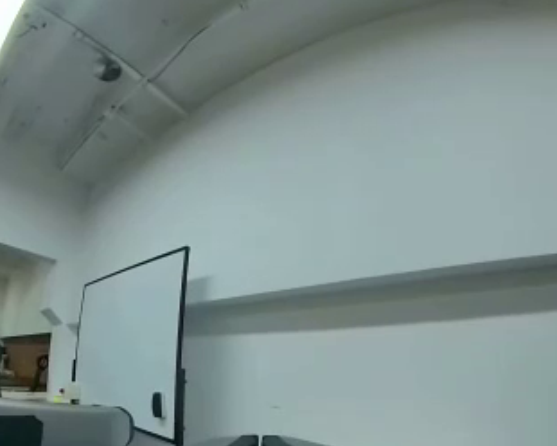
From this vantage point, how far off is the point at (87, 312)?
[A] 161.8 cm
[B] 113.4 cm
[A]

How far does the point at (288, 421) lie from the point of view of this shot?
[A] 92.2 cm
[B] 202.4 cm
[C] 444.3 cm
[A]

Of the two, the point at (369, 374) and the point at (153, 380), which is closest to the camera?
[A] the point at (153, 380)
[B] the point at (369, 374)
[B]

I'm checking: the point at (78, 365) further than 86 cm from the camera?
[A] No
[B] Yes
[B]

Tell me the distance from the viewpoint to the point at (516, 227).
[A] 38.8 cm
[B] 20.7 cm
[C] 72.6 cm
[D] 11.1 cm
[C]

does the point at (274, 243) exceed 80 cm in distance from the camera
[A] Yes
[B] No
[A]

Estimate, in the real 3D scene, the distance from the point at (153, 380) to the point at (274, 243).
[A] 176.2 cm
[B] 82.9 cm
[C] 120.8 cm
[B]

